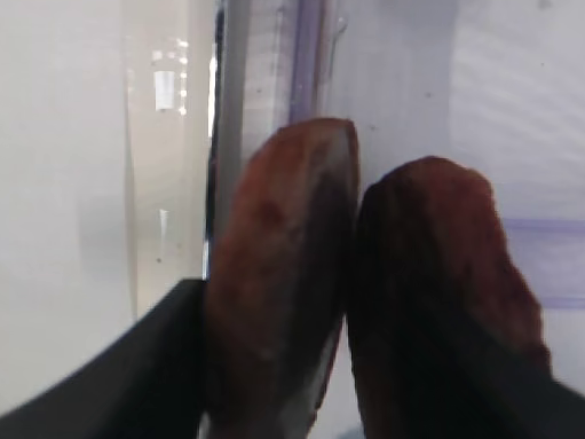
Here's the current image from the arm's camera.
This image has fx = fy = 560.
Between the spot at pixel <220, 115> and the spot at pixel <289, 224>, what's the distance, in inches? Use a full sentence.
In the real scene, the spot at pixel <220, 115> and the spot at pixel <289, 224> are separated by 3.1 inches, point to point.
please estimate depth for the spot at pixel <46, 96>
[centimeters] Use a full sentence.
The spot at pixel <46, 96> lies at roughly 16.6 centimeters from the camera.
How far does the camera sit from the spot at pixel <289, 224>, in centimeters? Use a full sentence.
The distance between the lens and the spot at pixel <289, 224> is 10.5 centimeters.
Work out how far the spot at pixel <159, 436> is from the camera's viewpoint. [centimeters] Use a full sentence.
The spot at pixel <159, 436> is at a depth of 8.7 centimeters.
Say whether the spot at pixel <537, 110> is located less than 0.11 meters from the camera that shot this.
nope
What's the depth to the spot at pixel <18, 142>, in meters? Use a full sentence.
The spot at pixel <18, 142> is at a depth of 0.169 meters.
